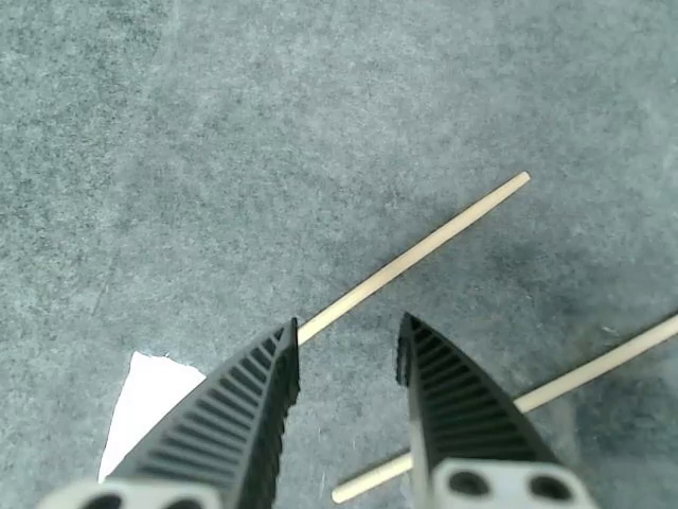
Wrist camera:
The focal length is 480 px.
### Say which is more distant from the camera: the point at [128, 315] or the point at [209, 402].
point at [128, 315]

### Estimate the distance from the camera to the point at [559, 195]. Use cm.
19.0

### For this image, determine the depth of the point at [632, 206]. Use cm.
19.0

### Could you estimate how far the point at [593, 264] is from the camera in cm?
18.9

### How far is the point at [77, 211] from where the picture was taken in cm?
19.4

